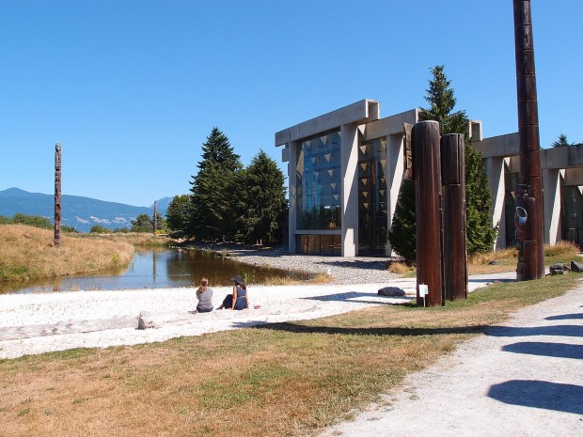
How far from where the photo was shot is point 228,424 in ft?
16.4

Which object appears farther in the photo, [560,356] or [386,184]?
[386,184]

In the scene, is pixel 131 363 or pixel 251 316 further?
pixel 251 316

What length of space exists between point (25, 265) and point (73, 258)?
408 centimetres

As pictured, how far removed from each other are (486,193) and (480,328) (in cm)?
2642

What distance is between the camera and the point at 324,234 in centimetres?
4478

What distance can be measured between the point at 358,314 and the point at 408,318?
5.13ft

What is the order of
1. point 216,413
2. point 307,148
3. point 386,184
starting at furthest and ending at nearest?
point 307,148 → point 386,184 → point 216,413

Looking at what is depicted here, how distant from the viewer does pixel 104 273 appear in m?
31.1

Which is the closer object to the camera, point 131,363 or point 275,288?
point 131,363

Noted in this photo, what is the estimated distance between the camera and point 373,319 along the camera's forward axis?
11.1 metres

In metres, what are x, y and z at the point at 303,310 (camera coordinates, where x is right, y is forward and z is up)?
(0.31, 13.27, -2.40)

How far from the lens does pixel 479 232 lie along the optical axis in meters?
29.5

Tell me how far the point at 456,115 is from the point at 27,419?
99.1 ft

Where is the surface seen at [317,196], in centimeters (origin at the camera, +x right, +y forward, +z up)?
(230, 4525, 192)

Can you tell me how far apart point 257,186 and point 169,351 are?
48252 mm

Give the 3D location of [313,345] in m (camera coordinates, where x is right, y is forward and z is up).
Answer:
(0.36, 8.34, -2.08)

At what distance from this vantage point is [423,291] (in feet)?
41.5

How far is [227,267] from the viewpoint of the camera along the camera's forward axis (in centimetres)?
3562

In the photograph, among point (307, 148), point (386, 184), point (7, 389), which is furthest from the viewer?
point (307, 148)

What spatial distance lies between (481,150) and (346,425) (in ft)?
128

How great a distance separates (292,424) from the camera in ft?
15.8

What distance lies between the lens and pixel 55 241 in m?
35.9
